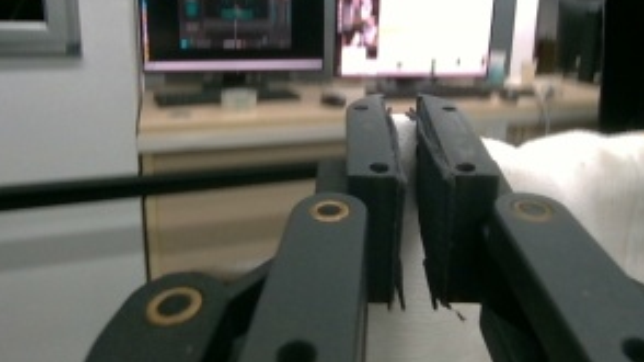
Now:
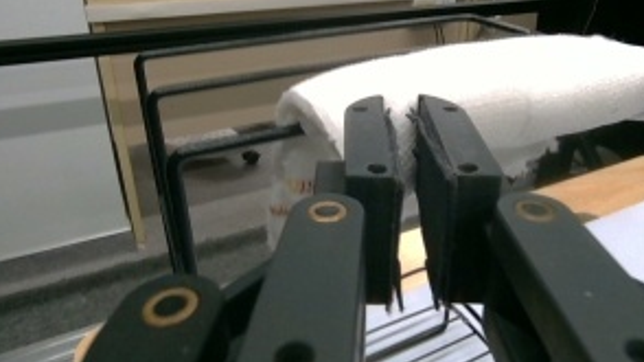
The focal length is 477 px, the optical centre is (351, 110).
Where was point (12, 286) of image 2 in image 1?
out of view
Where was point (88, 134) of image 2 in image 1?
[124, 264]
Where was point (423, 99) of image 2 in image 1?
moved
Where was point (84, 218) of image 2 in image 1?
hidden
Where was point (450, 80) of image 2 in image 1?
out of view
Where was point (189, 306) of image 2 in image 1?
on the gripper
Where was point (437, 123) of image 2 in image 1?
on the gripper
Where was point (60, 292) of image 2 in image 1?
out of view
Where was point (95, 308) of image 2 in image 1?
out of view
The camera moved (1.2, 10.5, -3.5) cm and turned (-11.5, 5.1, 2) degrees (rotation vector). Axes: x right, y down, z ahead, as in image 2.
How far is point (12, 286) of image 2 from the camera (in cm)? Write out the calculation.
Same point in image 1: out of view, so can't triangulate
Estimated depth ~ 125.6 cm
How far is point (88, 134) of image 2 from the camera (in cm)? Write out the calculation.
Same point in image 1: (124, 264)
Lens distortion: small
Without the rotation = (124, 264) rotated by (11.5, -5.1, -2) degrees = (85, 176)
Parallax in y = 176 - 134 = 42 px
Pixels from centre = 176 - 110 = 66 px
Depth = (focal length * move down - pixels from centre * move ahead) / parallax = (477 * 10.5 - 66 * (-3.5)) / 42 = (5008.5 - (-231)) / 42 = 5239.5 / 42 = 124.8 cm
